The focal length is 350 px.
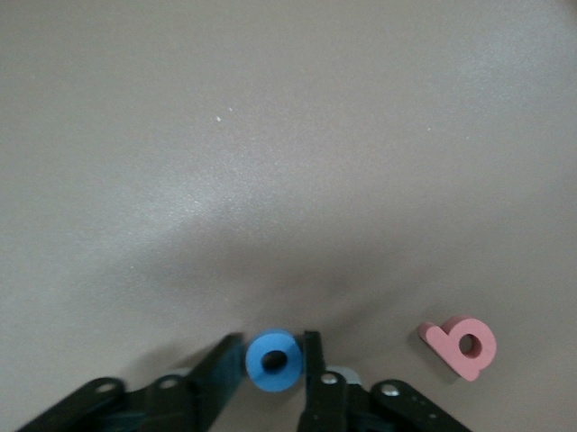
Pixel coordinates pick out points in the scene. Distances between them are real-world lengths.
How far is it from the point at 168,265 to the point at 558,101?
0.209m

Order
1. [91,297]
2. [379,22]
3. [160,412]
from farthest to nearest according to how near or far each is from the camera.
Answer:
[379,22], [91,297], [160,412]

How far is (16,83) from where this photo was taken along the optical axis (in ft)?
0.497

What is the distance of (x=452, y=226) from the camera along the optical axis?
168mm

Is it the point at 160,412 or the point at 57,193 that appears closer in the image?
the point at 160,412

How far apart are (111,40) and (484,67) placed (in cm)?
18.0

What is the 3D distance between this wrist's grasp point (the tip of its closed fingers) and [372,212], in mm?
82

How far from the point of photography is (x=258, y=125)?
16.1cm

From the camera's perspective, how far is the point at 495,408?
0.542 feet

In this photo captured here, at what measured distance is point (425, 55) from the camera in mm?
172

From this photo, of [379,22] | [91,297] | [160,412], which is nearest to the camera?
[160,412]

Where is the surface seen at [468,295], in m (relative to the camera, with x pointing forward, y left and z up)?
(0.167, -0.085, -0.037)

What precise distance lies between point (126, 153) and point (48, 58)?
54 mm

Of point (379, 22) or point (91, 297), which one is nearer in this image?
point (91, 297)

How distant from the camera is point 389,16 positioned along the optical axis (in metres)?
0.171

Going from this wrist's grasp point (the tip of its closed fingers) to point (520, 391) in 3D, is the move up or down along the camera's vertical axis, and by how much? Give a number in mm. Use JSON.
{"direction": "down", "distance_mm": 21}

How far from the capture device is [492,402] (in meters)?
0.165

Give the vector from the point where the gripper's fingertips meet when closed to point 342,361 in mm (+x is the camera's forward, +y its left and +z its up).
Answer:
(-5, -34, -3)

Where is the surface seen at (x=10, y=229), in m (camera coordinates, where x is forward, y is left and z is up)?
(0.148, 0.120, -0.004)

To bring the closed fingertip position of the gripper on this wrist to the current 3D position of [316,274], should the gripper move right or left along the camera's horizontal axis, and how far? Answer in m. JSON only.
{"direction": "right", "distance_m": 0.022}

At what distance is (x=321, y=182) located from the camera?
163 millimetres

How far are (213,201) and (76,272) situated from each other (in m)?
0.066

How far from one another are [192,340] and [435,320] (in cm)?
11.3

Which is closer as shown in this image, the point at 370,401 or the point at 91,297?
the point at 370,401

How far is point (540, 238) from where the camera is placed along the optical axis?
0.566 feet

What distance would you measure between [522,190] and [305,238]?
11.2cm

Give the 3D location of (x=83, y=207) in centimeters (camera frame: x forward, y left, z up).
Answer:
(15.1, 9.1, 0.5)
